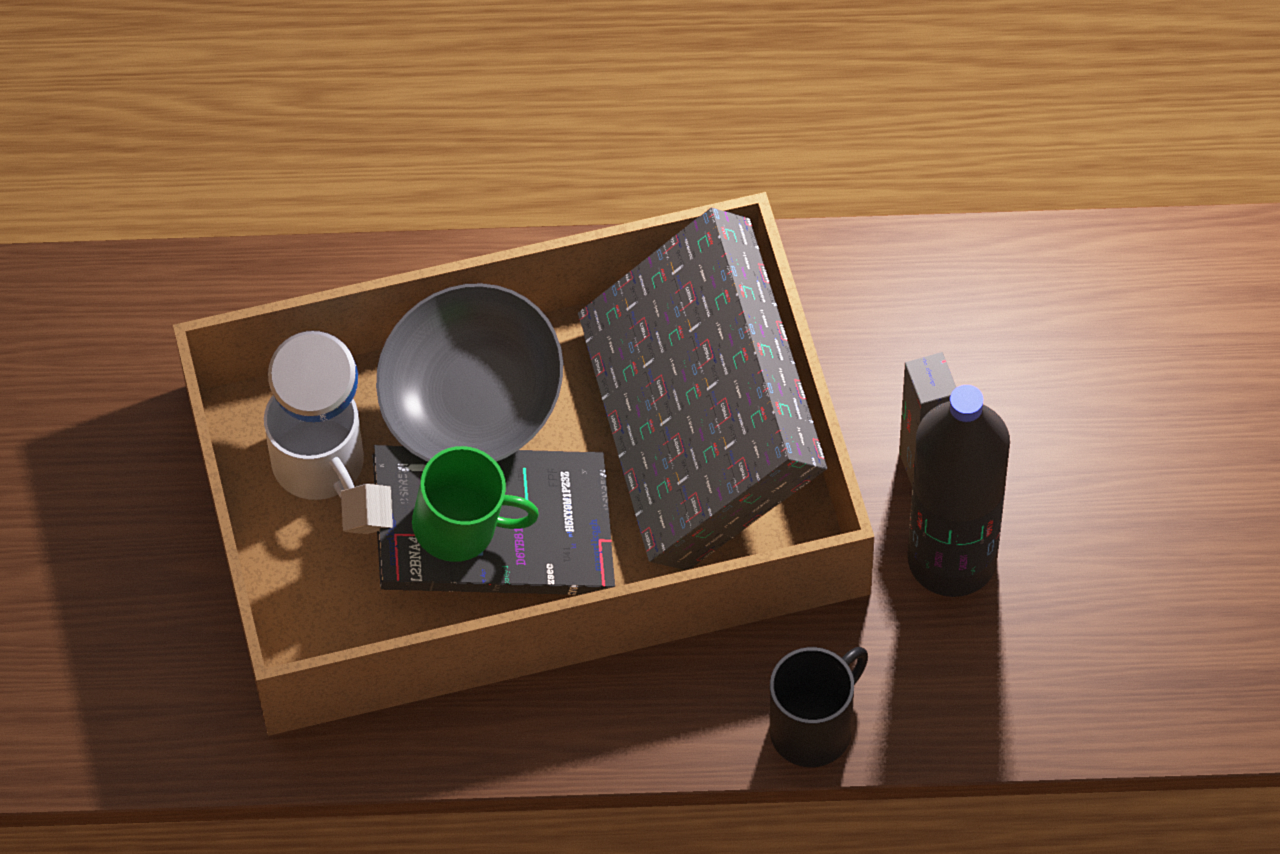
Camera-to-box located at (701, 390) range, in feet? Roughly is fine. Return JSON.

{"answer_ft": 14}

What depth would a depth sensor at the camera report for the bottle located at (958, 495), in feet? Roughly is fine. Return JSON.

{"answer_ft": 14}

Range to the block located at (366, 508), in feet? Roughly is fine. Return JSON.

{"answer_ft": 14}

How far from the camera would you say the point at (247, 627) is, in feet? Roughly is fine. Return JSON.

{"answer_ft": 14}

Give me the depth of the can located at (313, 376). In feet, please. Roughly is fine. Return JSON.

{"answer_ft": 14}

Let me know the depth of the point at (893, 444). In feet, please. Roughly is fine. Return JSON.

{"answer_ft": 15}

